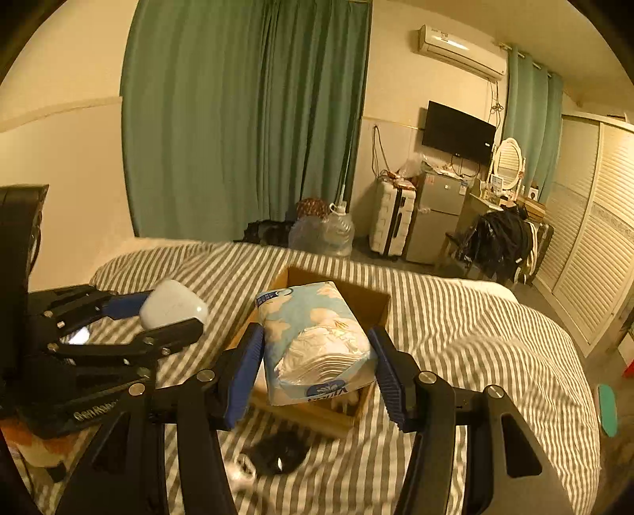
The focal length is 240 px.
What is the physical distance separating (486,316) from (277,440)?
541mm

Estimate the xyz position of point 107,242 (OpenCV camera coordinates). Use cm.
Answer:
(-72.0, -8.1, 61.4)

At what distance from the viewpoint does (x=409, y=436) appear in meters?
0.247

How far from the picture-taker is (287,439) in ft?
0.845

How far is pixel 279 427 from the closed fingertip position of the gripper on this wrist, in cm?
26.7

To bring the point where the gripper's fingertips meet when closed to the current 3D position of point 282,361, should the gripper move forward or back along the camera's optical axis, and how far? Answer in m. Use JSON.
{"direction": "back", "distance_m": 0.032}

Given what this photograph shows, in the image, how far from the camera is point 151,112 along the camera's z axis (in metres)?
0.712

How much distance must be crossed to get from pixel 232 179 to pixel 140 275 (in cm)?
143.0

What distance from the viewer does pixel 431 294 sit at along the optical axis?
516 mm

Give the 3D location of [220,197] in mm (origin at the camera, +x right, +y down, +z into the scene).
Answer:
(-649, -468, 1531)

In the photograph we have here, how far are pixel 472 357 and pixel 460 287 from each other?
250 millimetres

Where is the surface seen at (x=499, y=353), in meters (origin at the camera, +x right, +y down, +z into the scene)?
(0.334, 0.160, 0.330)

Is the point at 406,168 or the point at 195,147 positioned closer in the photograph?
the point at 195,147

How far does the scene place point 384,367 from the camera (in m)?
0.091

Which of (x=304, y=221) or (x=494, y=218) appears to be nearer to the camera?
(x=494, y=218)

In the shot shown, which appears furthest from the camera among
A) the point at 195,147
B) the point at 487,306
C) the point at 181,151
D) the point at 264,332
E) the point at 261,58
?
the point at 261,58

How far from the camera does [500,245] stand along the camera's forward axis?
1.069 metres

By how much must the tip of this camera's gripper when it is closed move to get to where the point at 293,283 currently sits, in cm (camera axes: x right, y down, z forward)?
(-4.2, -0.5, 30.5)

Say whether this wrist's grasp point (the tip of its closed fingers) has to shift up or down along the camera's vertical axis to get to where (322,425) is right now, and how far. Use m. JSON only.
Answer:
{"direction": "down", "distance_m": 0.162}

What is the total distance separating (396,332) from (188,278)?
1.348 ft

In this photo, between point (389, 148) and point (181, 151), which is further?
point (389, 148)

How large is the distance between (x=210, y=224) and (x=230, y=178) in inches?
17.07

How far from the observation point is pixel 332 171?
2.208 meters

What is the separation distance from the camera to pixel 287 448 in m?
0.240

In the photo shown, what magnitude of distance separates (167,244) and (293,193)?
5.747 feet

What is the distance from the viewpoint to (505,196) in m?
1.710

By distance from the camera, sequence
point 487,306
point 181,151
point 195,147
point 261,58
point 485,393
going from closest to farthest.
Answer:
point 485,393
point 487,306
point 181,151
point 195,147
point 261,58
